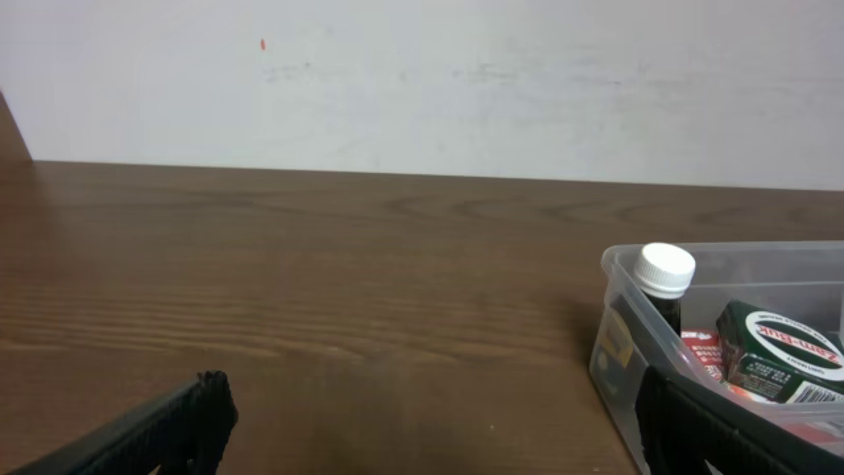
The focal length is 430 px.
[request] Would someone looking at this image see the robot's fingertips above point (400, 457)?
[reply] yes
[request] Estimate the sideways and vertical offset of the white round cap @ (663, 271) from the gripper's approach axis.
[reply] right by 0.134 m, down by 0.050 m
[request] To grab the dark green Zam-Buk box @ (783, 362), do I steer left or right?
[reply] right
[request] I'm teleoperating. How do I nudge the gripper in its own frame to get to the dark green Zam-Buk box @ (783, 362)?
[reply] right by 0.209 m, down by 0.101 m, forward by 0.120 m
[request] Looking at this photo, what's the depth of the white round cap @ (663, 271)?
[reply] approx. 0.240 m
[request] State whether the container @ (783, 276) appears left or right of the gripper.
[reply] right
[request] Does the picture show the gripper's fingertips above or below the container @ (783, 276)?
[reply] below
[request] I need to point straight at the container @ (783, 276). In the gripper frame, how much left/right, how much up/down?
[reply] right by 0.262 m, down by 0.089 m
